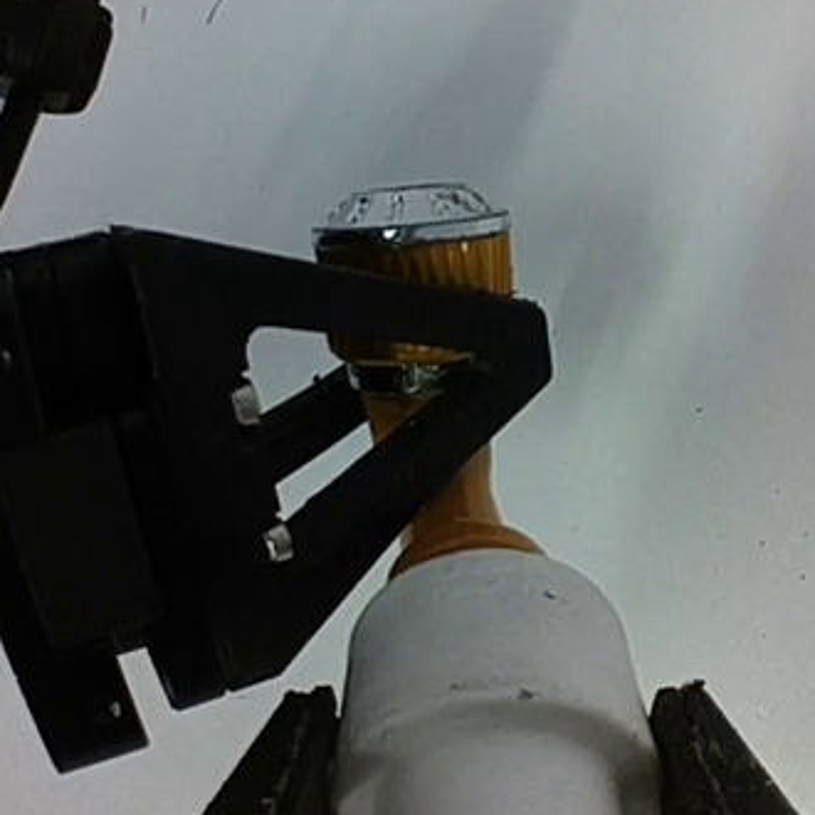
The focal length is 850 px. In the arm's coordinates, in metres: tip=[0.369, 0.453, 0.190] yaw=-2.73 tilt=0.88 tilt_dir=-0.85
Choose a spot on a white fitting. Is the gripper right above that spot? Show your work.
White fitting: at (495, 774)
Where the gripper would land: (510, 730)
Offset right in the image ≈ 0.006 m
Offset up in the image ≈ -0.001 m
Image right, in the arm's axes = (cos(yaw), sin(yaw)) = (cos(-2.73), sin(-2.73)) = (-0.916, -0.400)
Image up, in the arm's axes = (-sin(yaw), cos(yaw)) = (0.400, -0.916)
Move = offset right × image right + offset up × image up = 0.006 × (-0.916, -0.400) + (-0.001) × (0.400, -0.916) = (-0.006, -0.001) m
Target = tip + move = (0.369, 0.453) + (-0.006, -0.001) = (0.363, 0.452) m
Distance to move = √((-0.006)² + (-0.001)²) = 0.006 m
Lined up (within 0.02 m)? 0.006 < 0.02, so yes
